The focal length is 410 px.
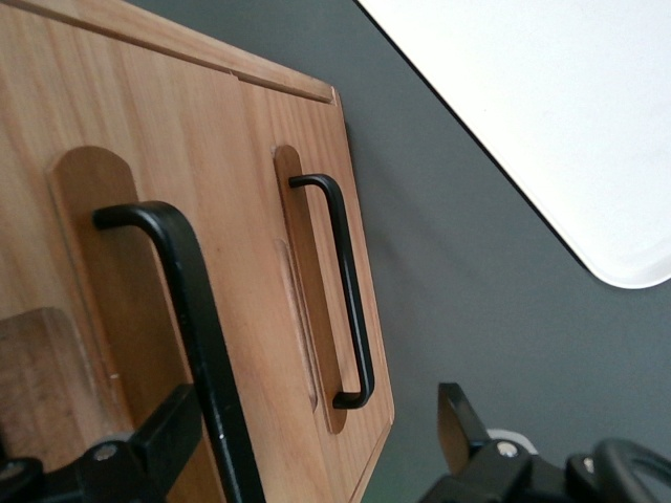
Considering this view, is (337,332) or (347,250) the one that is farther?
(337,332)

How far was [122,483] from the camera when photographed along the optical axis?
0.083 m

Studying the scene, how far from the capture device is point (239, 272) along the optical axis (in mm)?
207

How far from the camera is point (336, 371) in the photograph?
300mm

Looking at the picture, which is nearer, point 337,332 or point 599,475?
point 599,475

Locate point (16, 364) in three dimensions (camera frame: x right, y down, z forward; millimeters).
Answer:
(-88, 31, 109)

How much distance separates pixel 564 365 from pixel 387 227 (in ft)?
0.664

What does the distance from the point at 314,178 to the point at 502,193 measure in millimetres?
179

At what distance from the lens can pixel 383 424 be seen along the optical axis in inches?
15.53

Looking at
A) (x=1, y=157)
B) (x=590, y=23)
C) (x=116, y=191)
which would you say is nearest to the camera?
(x=1, y=157)

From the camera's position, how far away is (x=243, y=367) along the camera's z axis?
0.202 meters

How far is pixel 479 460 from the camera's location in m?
0.092

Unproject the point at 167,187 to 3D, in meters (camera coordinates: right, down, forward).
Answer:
(-0.072, -0.027, 0.167)

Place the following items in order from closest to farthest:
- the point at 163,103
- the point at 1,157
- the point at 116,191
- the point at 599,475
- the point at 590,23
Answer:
the point at 599,475
the point at 1,157
the point at 116,191
the point at 163,103
the point at 590,23

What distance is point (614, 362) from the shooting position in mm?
343

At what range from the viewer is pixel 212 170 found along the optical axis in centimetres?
19.6

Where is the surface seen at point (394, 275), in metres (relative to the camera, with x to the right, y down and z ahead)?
(0.054, 0.023, 0.402)

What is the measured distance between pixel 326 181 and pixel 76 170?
153mm

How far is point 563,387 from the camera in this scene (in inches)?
14.32

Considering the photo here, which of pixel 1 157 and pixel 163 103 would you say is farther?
pixel 163 103

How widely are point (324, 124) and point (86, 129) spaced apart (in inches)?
8.84

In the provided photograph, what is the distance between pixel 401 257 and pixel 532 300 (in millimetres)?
123

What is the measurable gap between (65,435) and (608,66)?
0.388 m
